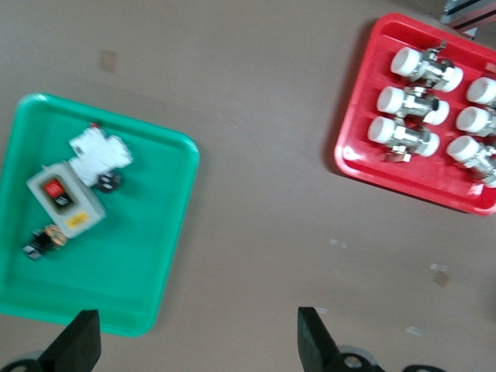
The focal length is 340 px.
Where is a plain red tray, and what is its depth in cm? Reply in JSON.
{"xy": [433, 179], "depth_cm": 59.1}
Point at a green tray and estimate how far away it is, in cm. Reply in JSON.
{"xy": [110, 270], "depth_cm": 53.6}
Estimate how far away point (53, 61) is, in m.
0.484
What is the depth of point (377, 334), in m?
0.626
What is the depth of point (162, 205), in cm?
53.3
